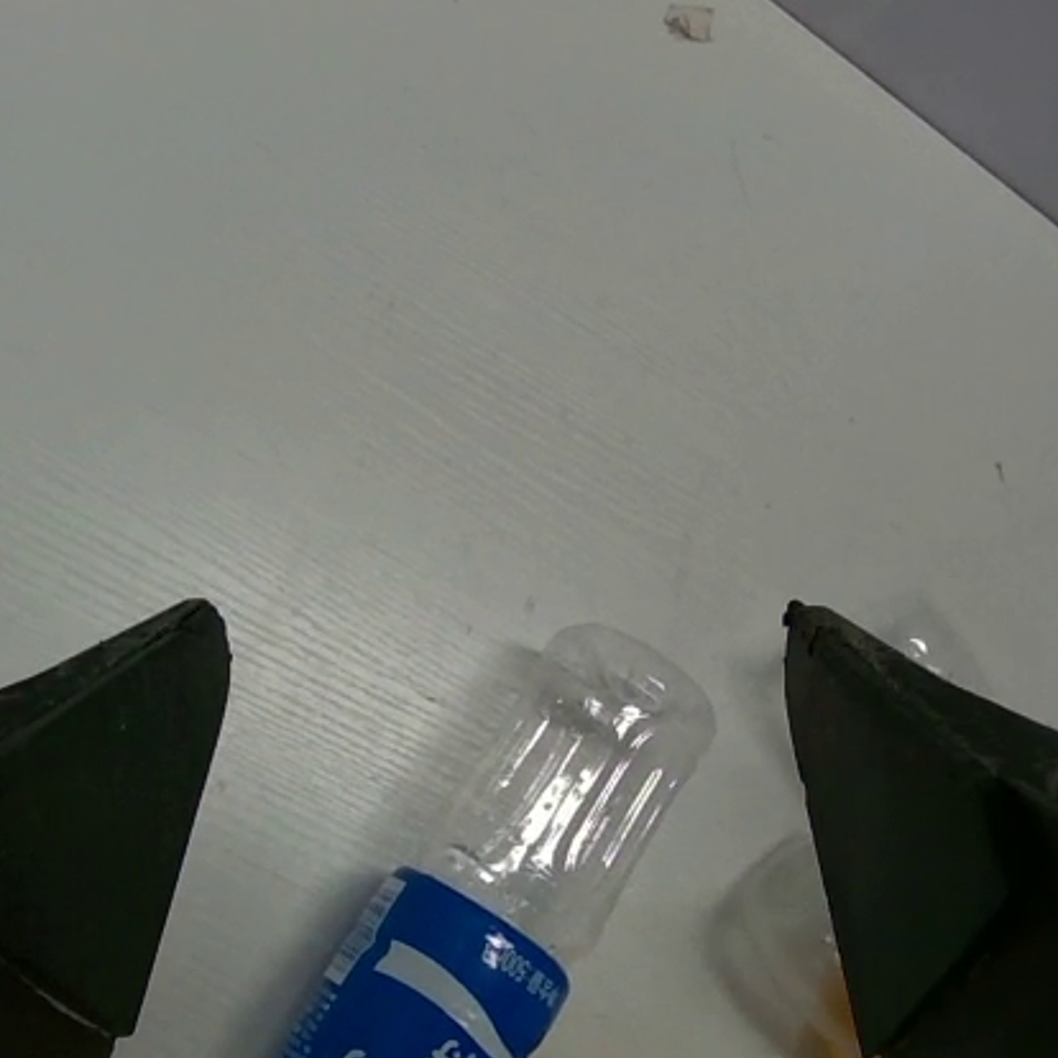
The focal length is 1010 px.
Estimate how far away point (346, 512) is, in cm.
35.7
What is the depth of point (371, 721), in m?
0.340
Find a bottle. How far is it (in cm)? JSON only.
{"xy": [440, 995], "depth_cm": 26.6}
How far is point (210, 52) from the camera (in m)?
0.386
